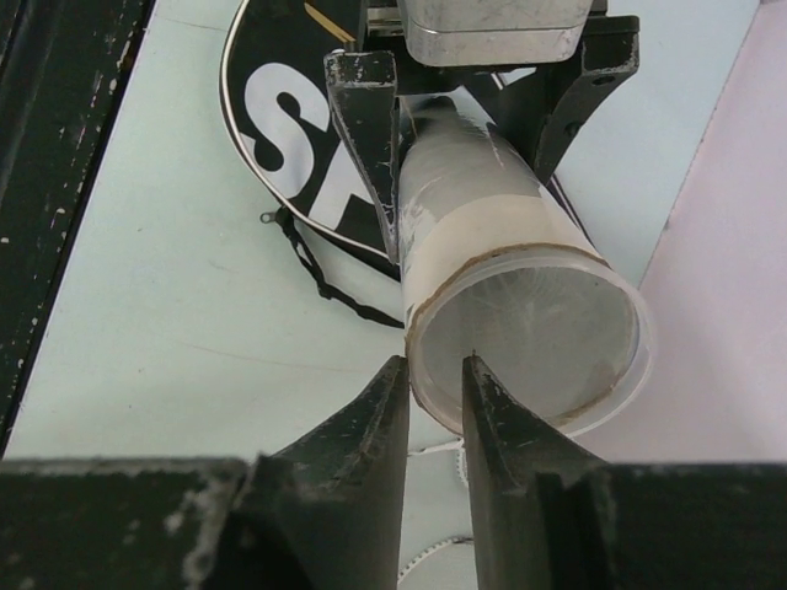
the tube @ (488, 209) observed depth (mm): 147
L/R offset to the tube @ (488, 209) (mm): right 15
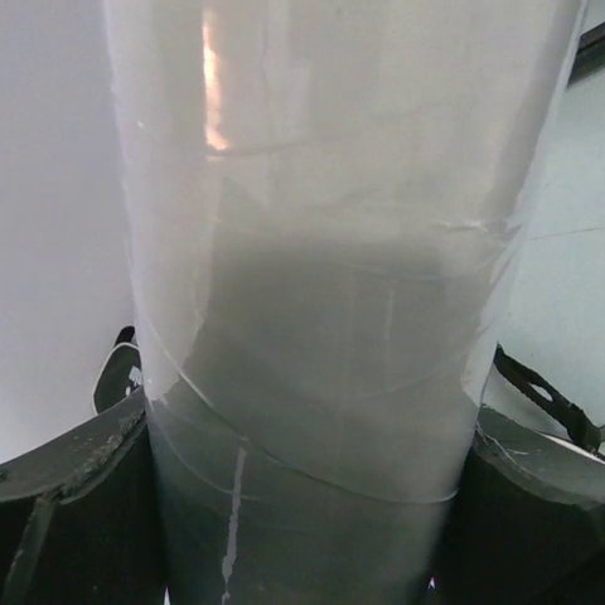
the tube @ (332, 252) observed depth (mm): 59
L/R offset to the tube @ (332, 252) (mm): right 4
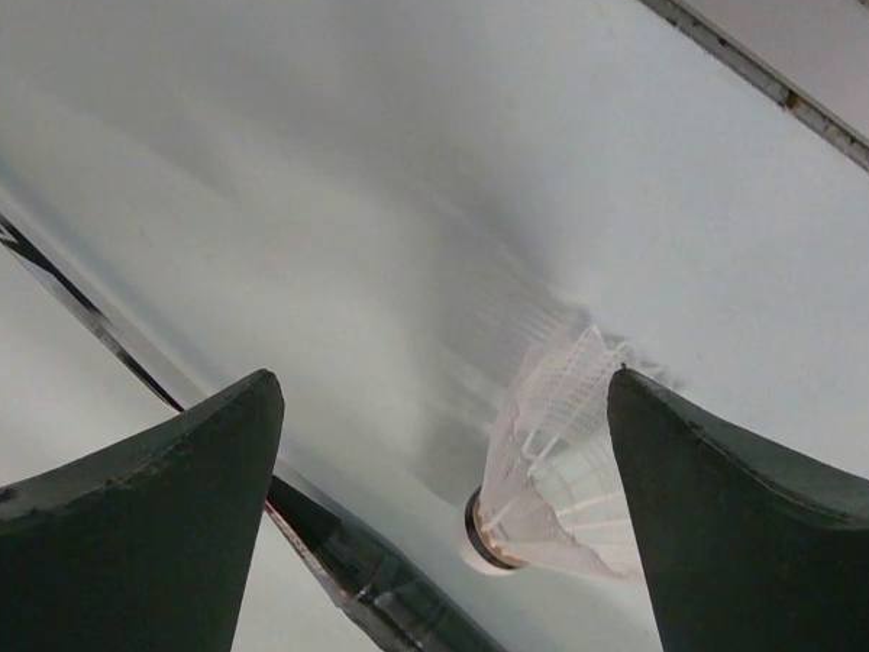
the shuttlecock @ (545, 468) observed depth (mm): 184
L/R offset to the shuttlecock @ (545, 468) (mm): right 31
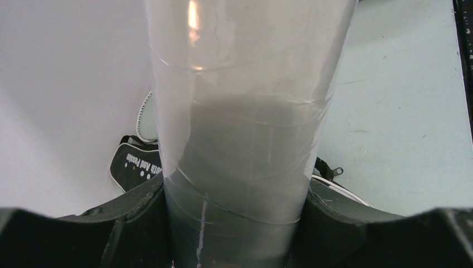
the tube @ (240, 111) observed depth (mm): 58
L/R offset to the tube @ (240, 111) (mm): right 3
